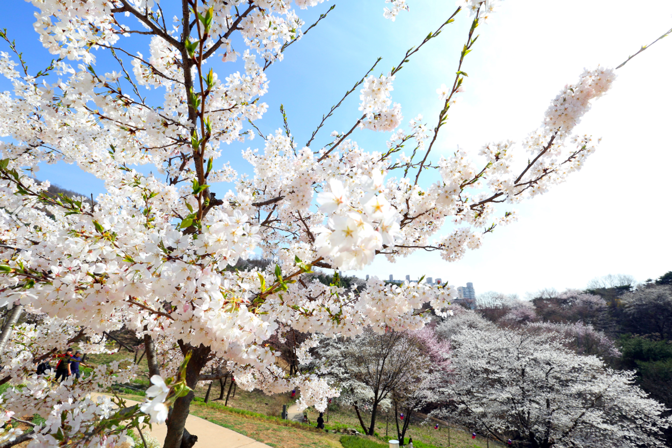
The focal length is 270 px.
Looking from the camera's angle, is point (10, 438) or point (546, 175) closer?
point (10, 438)

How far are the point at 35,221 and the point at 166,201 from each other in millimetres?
4145

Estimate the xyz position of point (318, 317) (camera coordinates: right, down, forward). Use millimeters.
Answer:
(-203, 1082, 3156)

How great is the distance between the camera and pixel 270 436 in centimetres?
875

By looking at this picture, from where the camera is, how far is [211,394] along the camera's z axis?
15859mm

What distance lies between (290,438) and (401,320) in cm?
834

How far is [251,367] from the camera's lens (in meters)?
4.09

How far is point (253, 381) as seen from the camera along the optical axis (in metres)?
5.48

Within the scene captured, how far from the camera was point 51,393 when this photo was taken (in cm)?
302

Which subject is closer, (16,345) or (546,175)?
(546,175)

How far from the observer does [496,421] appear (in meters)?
12.0

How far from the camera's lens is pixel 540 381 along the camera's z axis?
12.0 metres

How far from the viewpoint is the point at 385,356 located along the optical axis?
40.5 feet

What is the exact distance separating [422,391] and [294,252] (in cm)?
1437

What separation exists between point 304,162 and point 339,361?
52.6ft

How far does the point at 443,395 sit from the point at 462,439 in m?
2.07

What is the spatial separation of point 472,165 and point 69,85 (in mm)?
4226

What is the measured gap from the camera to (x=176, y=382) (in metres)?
0.98

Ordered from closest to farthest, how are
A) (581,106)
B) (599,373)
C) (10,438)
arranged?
(10,438) < (581,106) < (599,373)

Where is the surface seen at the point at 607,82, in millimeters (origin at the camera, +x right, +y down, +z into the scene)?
(2573, -1348, 2594)

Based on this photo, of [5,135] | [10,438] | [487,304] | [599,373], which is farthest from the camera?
[487,304]

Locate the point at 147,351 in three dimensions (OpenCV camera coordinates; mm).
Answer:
(-2161, 1462, 3139)

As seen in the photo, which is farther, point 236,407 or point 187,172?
point 236,407
